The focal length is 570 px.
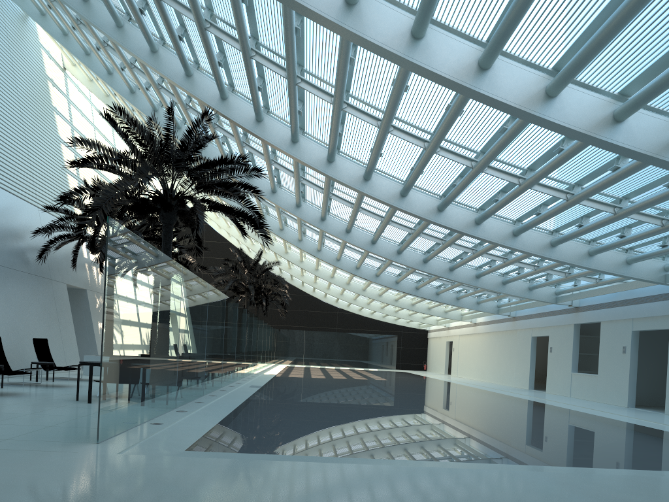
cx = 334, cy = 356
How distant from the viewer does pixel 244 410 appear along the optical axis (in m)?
11.3

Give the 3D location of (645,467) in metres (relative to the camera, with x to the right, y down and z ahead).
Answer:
(3.92, 1.39, 7.17)

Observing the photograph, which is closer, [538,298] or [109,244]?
[109,244]

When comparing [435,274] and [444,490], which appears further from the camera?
[435,274]

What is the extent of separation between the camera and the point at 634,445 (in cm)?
913

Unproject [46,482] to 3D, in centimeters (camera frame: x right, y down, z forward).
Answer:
(-240, 105, 476)

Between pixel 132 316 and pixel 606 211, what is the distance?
8.79 metres

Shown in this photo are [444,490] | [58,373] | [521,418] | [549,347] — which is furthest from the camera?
[549,347]

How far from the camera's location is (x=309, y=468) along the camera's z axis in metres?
5.84

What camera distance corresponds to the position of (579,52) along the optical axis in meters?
6.53

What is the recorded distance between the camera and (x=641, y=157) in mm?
7659

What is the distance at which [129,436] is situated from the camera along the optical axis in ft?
23.8

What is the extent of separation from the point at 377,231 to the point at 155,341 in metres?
10.6

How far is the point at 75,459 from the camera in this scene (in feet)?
18.7

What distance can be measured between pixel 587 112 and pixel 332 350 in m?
36.0

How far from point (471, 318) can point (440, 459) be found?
79.6 feet

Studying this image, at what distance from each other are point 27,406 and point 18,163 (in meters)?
12.8

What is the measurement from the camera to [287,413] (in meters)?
11.1

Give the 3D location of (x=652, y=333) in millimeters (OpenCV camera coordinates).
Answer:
(9945, -751, 17821)

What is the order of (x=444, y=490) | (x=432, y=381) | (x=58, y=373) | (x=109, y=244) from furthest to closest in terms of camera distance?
(x=432, y=381), (x=58, y=373), (x=109, y=244), (x=444, y=490)

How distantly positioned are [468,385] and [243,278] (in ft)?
45.9

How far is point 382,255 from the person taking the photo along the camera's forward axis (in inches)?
774

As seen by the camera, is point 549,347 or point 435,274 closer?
point 435,274
